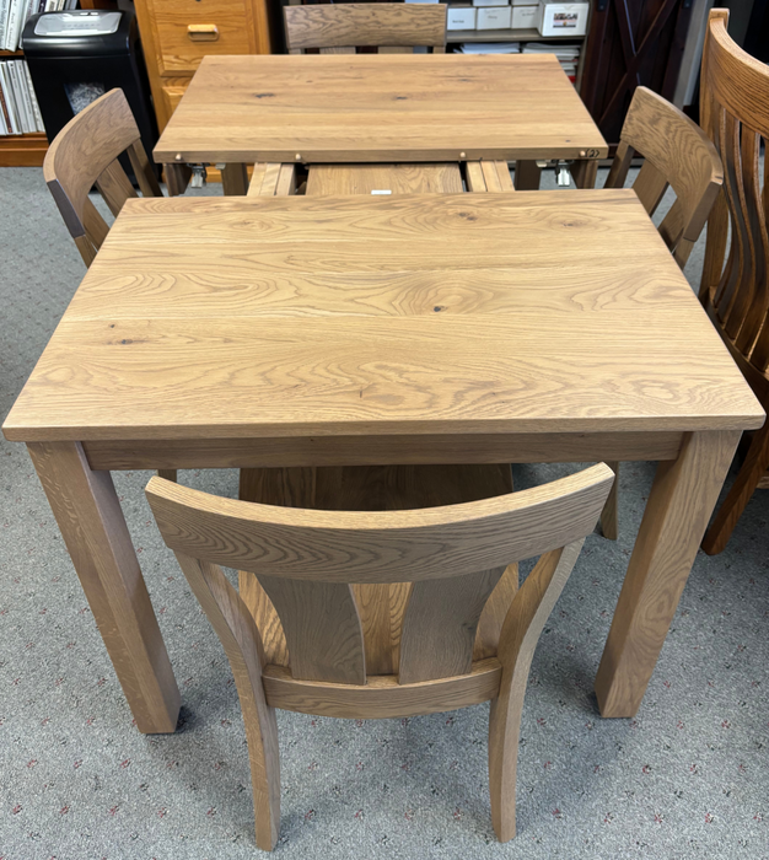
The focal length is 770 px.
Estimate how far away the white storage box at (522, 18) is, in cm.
306.0
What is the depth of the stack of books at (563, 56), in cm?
308.2
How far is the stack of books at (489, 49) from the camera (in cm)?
310.9
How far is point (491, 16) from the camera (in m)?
3.027
